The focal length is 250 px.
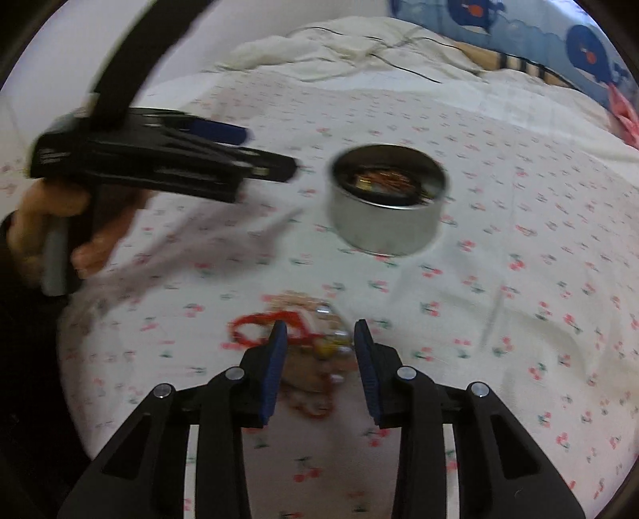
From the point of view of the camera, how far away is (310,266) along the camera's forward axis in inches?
7.14

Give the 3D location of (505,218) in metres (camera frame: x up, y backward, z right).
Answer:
(0.044, -0.172, 0.165)

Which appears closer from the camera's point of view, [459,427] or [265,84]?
[459,427]

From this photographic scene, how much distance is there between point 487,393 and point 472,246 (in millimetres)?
132

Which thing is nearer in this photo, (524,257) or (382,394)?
(382,394)

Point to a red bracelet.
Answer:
(256,330)

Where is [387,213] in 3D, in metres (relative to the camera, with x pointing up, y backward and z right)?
(0.035, -0.152, 0.043)

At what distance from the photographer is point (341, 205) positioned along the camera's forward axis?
0.562ft

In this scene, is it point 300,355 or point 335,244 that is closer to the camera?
point 300,355

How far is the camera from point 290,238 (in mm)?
200

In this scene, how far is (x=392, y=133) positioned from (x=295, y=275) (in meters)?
0.248

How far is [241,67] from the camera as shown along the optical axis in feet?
1.710

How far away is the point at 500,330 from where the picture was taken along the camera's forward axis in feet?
0.390

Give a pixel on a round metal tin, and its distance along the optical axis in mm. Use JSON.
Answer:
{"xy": [382, 226], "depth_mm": 163}

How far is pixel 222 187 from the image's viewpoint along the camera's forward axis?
0.099 metres

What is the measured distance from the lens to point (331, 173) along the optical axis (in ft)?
0.598

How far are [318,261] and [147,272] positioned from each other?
0.580 feet

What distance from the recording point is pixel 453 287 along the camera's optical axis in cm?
14.7

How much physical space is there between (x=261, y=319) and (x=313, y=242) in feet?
0.239
